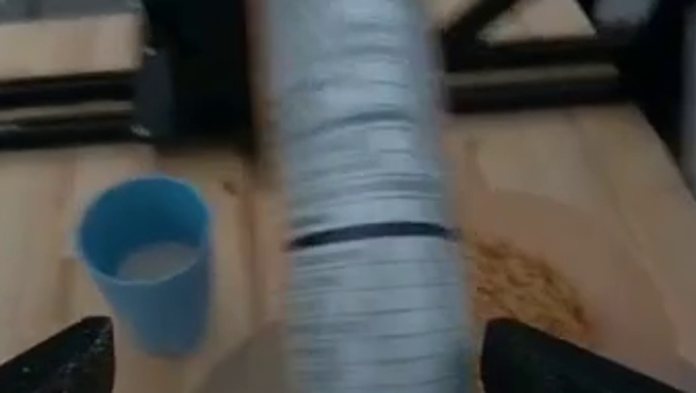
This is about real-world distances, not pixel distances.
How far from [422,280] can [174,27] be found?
0.412 meters

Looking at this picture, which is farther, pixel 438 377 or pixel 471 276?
pixel 471 276

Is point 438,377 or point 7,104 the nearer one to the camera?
point 438,377

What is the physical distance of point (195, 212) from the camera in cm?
38.2

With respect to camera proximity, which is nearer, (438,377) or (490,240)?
(438,377)

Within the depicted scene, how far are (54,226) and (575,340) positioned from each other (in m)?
0.368

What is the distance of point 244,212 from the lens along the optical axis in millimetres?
506

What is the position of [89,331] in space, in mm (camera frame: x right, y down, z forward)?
(-37, 20, 92)

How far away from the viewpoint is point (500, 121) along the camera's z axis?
589mm

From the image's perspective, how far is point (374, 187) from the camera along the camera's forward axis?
11.9 cm

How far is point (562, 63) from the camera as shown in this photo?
2.043ft

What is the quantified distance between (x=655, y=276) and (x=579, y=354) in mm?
433

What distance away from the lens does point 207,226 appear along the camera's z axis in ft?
1.196

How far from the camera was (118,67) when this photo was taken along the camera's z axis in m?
0.603

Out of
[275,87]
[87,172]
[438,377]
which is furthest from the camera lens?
[87,172]

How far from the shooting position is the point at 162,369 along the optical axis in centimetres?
41.2

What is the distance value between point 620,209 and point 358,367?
1.519 ft

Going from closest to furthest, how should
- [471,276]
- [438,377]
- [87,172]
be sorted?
[438,377], [471,276], [87,172]

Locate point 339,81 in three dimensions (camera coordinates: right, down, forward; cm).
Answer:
(-0.2, -2.1, 12.6)

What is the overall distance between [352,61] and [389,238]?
0.114ft

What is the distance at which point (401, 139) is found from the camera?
12.3 cm

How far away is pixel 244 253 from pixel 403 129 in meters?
0.369

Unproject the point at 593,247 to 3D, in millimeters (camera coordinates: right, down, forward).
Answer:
(148, 32, 433)
